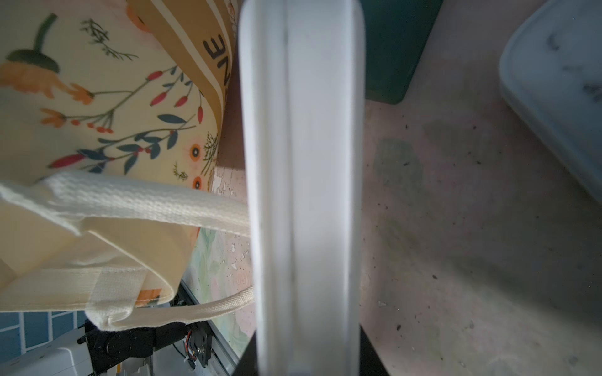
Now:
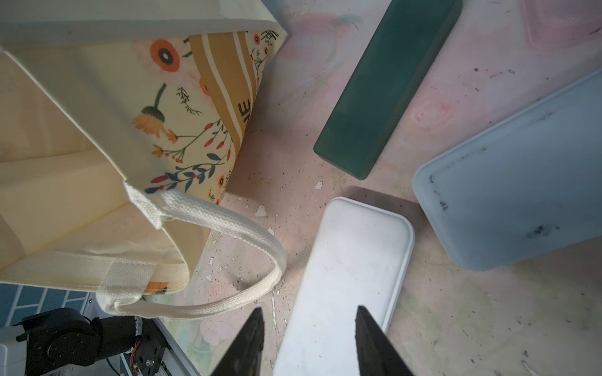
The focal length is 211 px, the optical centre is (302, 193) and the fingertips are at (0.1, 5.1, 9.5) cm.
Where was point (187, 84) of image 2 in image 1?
[101, 15]
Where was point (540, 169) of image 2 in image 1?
out of view
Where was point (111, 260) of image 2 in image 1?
[98, 270]
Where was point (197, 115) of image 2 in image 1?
[128, 61]
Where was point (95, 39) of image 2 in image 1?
out of view
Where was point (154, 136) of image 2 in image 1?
[42, 95]
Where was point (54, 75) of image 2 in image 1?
out of view
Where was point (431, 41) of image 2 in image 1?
out of view
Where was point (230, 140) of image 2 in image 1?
[200, 94]
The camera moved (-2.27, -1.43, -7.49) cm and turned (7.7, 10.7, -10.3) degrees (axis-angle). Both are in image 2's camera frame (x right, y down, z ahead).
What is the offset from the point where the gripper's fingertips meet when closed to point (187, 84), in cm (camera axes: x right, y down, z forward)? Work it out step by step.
Match in image 1: (101, 15)
Lens distortion: small
Corrected for the turn = (101, 15) rotated by (-7.7, -10.7, 10.3) degrees = (81, -7)
Shift in x = 81 - 187 = -106 px
Pixels from centre = 81 - 302 = -221 px
Depth = (focal length * move right - pixels from centre * move ahead) / shift = (211 * (-2.27) - (-221) * (-7.49)) / (-106) = (-478.97 - 1655.29) / (-106) = -2134.26 / (-106) = 20.1 cm
Right of the camera ~ -11.0 cm
Down from the camera ~ -9.7 cm
From the fingertips = (right, down, depth) - fingertips = (-11.0, -9.7, 20.1) - (0.1, 5.1, 9.5) = (-11.1, -14.8, 10.6) cm
Would the fingertips close on that exact spot? no
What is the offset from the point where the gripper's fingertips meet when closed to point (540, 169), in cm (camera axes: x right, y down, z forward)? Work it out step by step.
Match in image 1: out of view, so can't triangulate
Estimated depth ~ 14.6 cm
Right of the camera = (x - centre x) * depth / focal length = (540 - 302) * 14.6 / 211 = 16.5 cm
Down from the camera = (y - centre y) * depth / focal length = (169 - 193) * 14.6 / 211 = -1.7 cm
From the fingertips = (right, down, depth) - fingertips = (16.5, -1.7, 14.6) - (0.1, 5.1, 9.5) = (16.4, -6.8, 5.1) cm
Would the fingertips close on that exact spot? no
